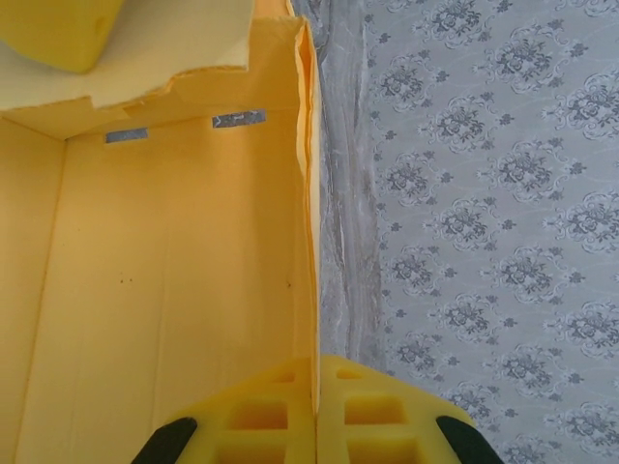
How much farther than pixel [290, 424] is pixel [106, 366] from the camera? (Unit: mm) 62 mm
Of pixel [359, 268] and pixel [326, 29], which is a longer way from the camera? pixel [359, 268]
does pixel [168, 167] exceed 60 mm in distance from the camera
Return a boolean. true
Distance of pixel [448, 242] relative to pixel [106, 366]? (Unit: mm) 410 mm
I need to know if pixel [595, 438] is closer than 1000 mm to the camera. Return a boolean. true
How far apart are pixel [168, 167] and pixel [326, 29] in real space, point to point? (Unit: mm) 279 mm
